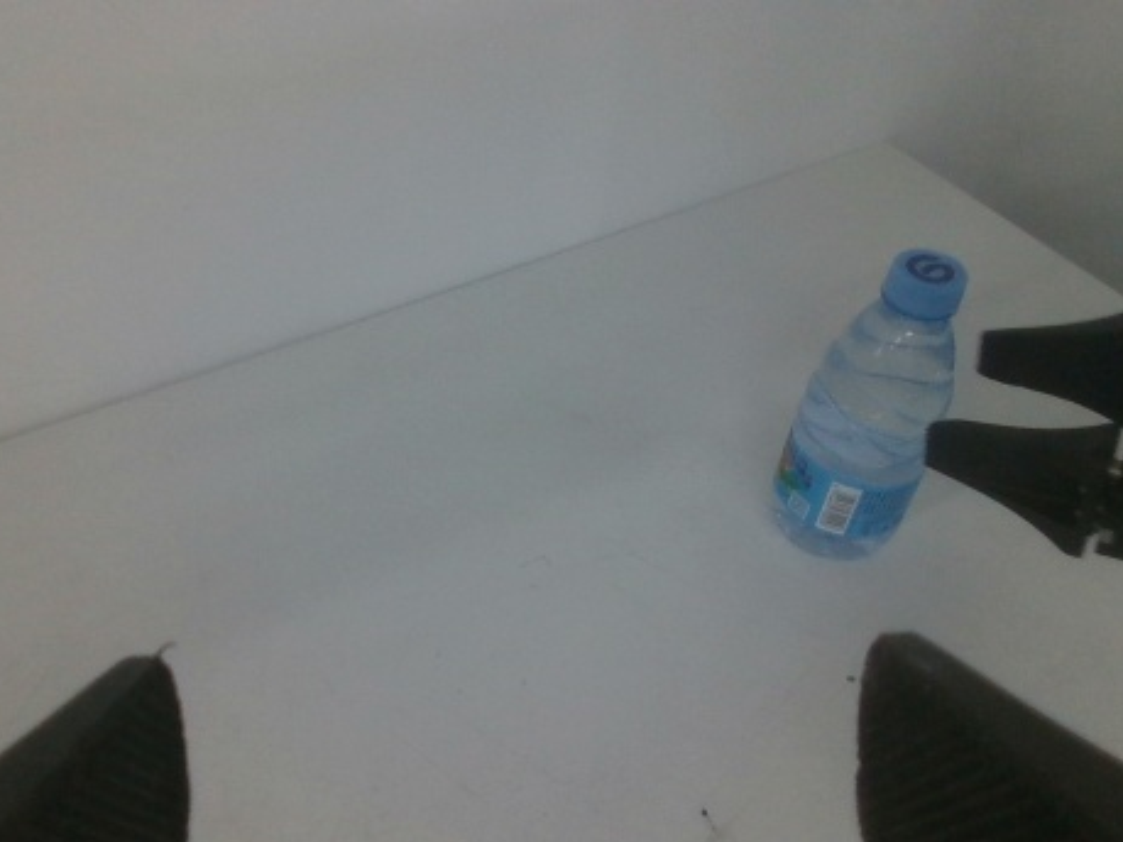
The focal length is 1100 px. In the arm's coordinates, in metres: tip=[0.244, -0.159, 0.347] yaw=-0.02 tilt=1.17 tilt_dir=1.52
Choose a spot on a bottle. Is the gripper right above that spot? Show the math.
Bottle: at (882, 387)
Spot straight below the gripper: below the picture
Offset right in the picture ≈ 0.182 m
Offset up in the picture ≈ 0.291 m
Picture right, in the arm's axes = (cos(yaw), sin(yaw)) = (cos(-0.02), sin(-0.02)) = (1.000, -0.020)
Picture up, in the arm's axes = (-sin(yaw), cos(yaw)) = (0.020, 1.000)
Move = offset right × picture right + offset up × picture up = 0.182 × (1.000, -0.020) + 0.291 × (0.020, 1.000) = (0.188, 0.287) m
New position = tip + move = (0.244, -0.159) + (0.188, 0.287) = (0.432, 0.128) m
Distance to move = √(0.188² + 0.287²) = 0.343 m
Lined up (within 0.02 m)? 0.343 ≥ 0.02, so no
